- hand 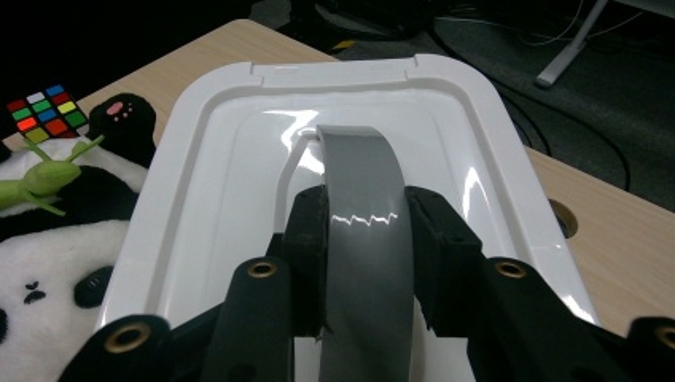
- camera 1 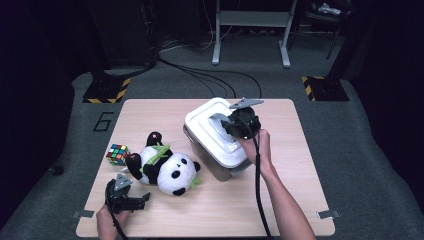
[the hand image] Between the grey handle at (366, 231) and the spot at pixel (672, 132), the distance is 1.84 m.
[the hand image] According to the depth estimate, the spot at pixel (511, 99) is 1.46 m from the camera.
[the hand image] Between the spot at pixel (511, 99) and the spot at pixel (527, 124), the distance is 0.15 m.
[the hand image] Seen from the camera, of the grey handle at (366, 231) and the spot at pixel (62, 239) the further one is the spot at pixel (62, 239).
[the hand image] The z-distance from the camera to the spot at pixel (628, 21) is 1.62 m.
